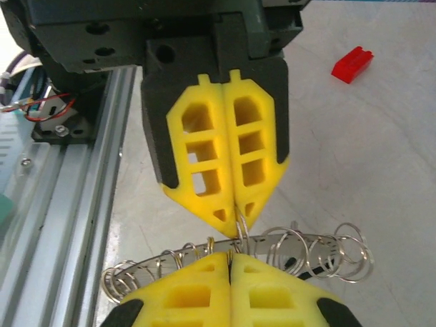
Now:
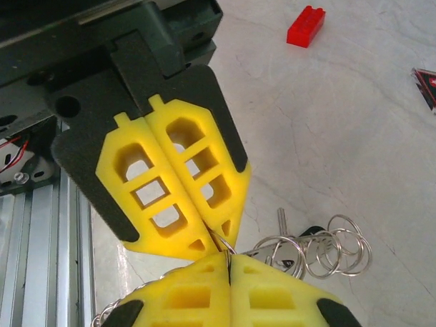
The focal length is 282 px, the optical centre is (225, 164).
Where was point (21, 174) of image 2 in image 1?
[62, 127]
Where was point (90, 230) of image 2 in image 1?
[112, 195]
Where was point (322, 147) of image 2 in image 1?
[344, 177]
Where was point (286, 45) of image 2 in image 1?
[330, 76]
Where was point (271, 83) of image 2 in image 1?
[308, 107]
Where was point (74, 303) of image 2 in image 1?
[83, 256]
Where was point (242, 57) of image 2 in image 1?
hidden
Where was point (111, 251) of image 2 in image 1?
[129, 219]
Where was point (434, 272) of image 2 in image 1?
[424, 318]
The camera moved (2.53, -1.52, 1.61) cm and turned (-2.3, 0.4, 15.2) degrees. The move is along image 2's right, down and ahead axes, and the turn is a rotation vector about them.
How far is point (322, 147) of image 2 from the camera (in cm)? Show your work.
In image 1: (344, 177)
Lens distortion: small
With the camera's turn undone = (344, 177) rotated by (2.3, -0.4, -15.2) degrees = (340, 134)
Parallax in x = 340 - 322 = 18 px
Pixels from centre = 340 - 225 = 115 px
Depth = (focal length * move right - pixels from centre * move ahead) / parallax = (282 * 2.53 - 115 * 1.61) / 18 = (713.46 - 185.15) / 18 = 528.31 / 18 = 29.4 cm
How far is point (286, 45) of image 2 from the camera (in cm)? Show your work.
In image 1: (330, 76)
Lens distortion: small
With the camera's turn undone = (330, 76) rotated by (2.3, -0.4, -15.2) degrees = (301, 39)
Parallax in x = 301 - 286 = 15 px
Pixels from centre = 301 - 225 = 76 px
Depth = (focal length * move right - pixels from centre * move ahead) / parallax = (282 * 2.53 - 76 * 1.61) / 15 = (713.46 - 122.36) / 15 = 591.1 / 15 = 39.4 cm
